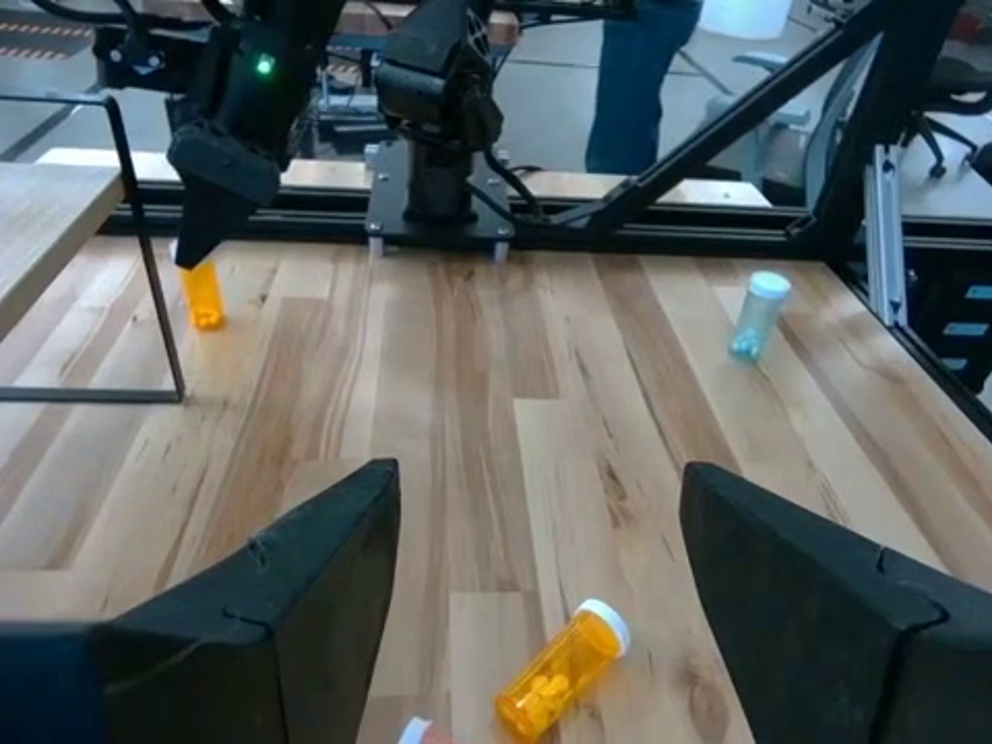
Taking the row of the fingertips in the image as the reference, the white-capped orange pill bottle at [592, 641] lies below it.
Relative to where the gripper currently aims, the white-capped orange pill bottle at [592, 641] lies 3 cm to the right and 15 cm down.
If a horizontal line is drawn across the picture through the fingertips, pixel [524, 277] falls above it.
